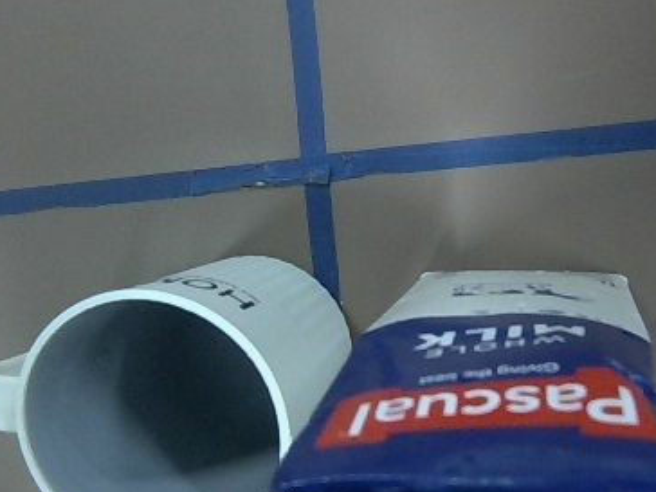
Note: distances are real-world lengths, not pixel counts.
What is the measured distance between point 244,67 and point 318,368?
121 millimetres

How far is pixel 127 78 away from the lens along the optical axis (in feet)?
1.084

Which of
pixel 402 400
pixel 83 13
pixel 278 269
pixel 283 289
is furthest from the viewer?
pixel 83 13

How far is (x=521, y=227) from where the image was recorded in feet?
0.984

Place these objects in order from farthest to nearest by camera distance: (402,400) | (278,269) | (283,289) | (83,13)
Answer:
(83,13), (278,269), (283,289), (402,400)

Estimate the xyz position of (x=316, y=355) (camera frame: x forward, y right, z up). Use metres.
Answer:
(0.264, -0.004, -0.035)

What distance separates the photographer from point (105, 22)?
0.330 metres

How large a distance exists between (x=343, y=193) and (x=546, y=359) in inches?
6.17

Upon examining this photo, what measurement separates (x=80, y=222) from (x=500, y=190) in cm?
16.6

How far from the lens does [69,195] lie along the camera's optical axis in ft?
1.124

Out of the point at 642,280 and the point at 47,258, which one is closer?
the point at 642,280

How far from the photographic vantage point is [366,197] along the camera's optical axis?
12.31 inches

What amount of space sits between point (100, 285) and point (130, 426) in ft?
0.241

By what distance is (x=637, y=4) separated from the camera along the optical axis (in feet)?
0.927

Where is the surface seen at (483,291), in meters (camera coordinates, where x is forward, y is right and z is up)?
(0.247, 0.046, -0.013)

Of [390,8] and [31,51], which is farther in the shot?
[31,51]

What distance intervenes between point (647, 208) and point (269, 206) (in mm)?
138

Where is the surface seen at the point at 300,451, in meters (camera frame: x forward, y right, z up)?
(0.143, -0.005, -0.035)

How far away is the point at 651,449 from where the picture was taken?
126 mm

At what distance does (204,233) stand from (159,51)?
6.9 cm

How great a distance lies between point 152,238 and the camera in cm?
33.6

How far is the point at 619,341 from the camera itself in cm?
19.3
